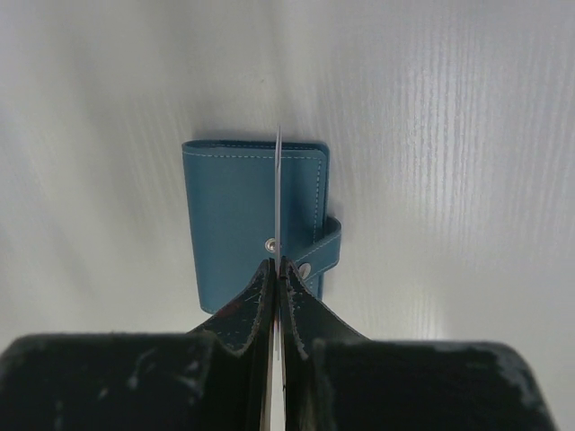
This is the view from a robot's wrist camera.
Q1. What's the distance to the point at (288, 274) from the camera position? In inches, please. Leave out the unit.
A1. 4.8

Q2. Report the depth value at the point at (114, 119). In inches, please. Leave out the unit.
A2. 7.6

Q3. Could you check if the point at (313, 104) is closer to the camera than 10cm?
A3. No.

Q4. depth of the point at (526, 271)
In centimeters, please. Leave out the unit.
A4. 19.9

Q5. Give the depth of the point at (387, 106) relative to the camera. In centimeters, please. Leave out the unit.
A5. 17.1

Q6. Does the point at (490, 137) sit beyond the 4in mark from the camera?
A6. Yes.

